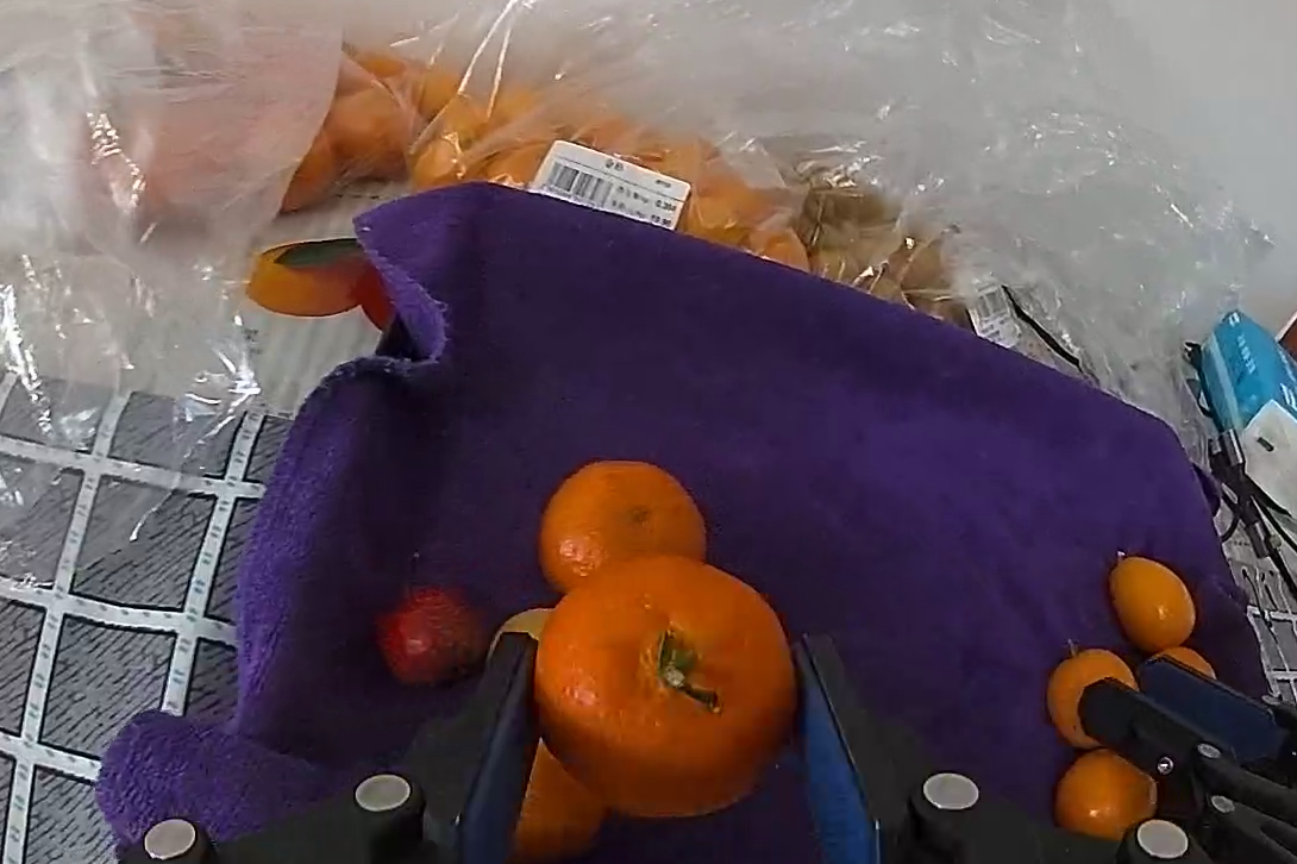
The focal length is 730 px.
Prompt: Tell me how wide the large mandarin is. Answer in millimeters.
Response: 40 mm

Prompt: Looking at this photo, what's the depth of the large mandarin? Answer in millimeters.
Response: 100 mm

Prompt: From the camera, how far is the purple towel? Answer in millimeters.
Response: 250 mm

